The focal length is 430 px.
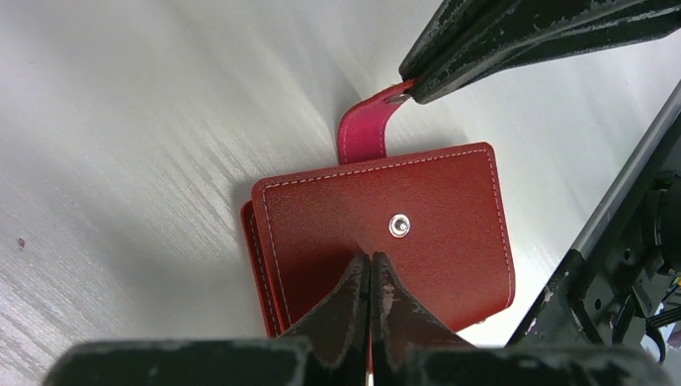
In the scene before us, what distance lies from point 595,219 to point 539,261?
2.23 inches

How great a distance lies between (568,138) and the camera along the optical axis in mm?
232

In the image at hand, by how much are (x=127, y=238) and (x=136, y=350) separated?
0.110 metres

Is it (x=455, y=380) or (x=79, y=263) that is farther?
(x=79, y=263)

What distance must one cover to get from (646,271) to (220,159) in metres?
0.258

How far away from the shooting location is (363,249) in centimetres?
15.0

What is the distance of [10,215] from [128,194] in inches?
1.12

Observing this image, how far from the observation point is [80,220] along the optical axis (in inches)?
5.05

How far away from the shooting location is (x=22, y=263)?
4.80 inches

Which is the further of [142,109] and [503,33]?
[142,109]

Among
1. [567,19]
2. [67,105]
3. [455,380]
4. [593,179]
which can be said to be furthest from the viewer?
[593,179]

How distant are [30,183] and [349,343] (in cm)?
10.3

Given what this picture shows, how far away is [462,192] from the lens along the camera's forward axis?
16.9 centimetres

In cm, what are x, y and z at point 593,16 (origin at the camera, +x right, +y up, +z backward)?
(5.2, 3.6, -8.4)

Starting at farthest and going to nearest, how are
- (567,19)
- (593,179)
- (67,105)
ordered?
1. (593,179)
2. (67,105)
3. (567,19)

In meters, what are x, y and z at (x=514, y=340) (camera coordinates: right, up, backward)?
(0.089, -0.076, -0.209)

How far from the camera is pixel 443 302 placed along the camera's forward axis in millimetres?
163

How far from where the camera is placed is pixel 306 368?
35mm

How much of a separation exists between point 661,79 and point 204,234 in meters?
0.317

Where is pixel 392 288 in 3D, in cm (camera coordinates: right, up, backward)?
(1.3, -2.4, -10.5)

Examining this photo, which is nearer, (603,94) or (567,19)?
(567,19)

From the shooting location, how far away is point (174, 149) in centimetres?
14.0

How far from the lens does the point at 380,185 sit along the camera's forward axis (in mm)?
154
